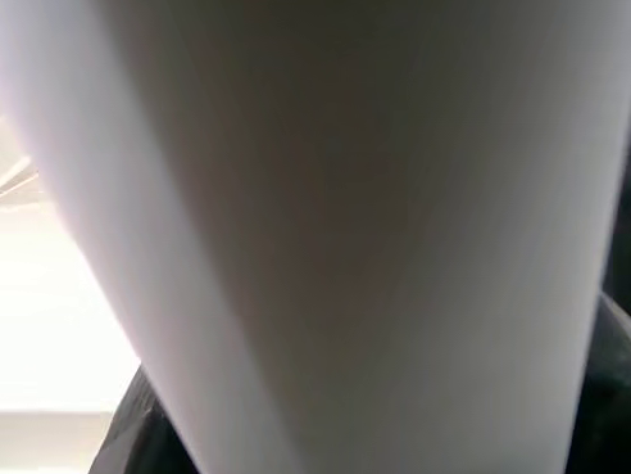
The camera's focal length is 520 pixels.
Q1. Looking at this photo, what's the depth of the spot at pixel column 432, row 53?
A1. 1.6 inches

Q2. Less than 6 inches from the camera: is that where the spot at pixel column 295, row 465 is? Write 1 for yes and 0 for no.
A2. 1

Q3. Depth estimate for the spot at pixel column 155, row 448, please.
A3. 2.7 inches

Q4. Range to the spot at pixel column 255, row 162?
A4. 1.8 inches

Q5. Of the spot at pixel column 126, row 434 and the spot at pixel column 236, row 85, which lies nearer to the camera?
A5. the spot at pixel column 236, row 85

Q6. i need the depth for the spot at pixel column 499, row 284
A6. 2.1 inches

